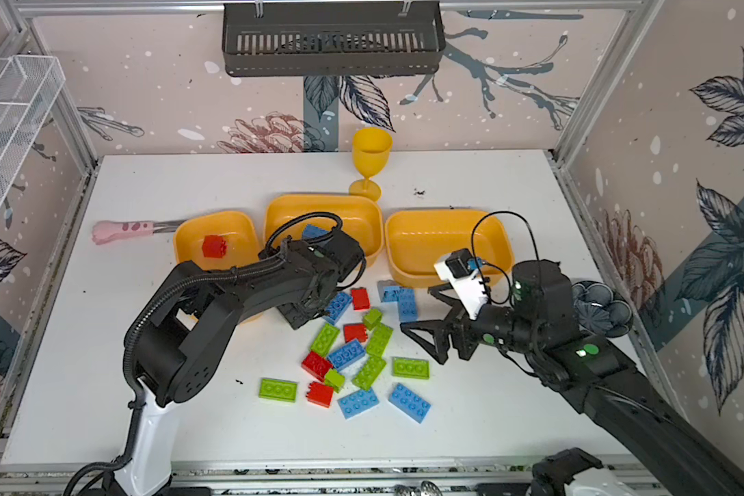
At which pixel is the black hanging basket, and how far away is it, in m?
(316, 38), 1.100 m
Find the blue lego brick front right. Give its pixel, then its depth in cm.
(412, 405), 83.7 cm
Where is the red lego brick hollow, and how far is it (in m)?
(318, 366), 0.884 m
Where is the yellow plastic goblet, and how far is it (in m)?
(370, 146), 1.070 m
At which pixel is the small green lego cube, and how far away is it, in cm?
(335, 380), 86.6 cm
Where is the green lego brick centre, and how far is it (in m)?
(324, 341), 0.926 m
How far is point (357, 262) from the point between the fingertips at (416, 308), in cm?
11.8
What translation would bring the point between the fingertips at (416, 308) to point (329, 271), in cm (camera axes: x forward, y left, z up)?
-5.9, 14.0, 6.7
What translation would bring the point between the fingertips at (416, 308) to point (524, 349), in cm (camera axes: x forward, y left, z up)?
-12.9, -11.1, -2.7
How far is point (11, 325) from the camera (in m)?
0.966
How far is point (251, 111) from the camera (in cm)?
120.3
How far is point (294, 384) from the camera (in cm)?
87.1
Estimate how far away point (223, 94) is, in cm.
116.7
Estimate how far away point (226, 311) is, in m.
0.519
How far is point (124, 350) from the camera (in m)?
0.477
